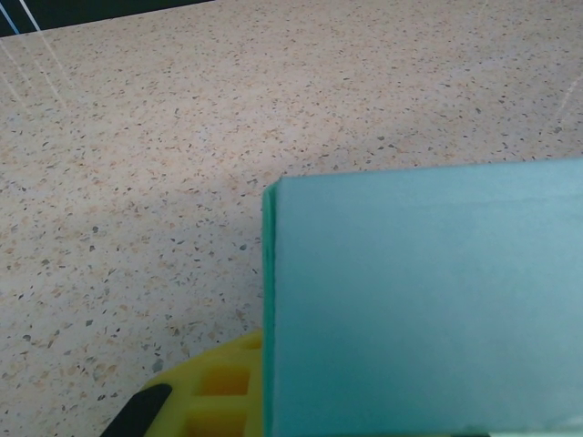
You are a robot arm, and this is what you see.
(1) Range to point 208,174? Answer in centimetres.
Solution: Approximately 20.5 centimetres.
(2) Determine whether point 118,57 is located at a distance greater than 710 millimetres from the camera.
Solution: Nope.
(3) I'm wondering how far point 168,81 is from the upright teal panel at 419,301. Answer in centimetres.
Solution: Approximately 27.0 centimetres.
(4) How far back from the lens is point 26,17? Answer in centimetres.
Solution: Approximately 32.5 centimetres.
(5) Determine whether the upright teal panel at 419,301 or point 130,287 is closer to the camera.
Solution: The upright teal panel at 419,301.
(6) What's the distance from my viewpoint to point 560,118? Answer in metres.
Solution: Approximately 0.222 metres.
